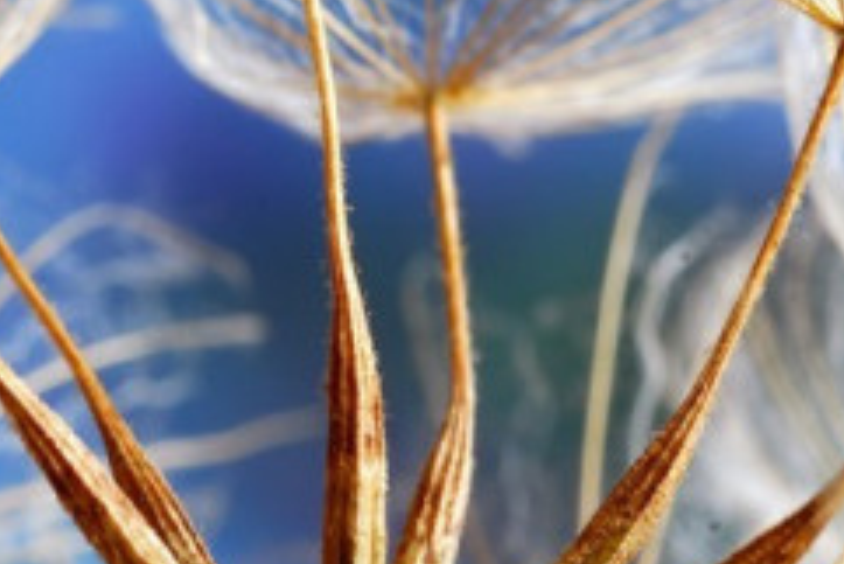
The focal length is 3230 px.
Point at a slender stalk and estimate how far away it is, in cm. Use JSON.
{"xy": [614, 313], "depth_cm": 15.3}
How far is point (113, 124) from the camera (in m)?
0.160
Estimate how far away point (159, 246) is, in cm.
15.7
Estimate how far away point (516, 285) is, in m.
0.159
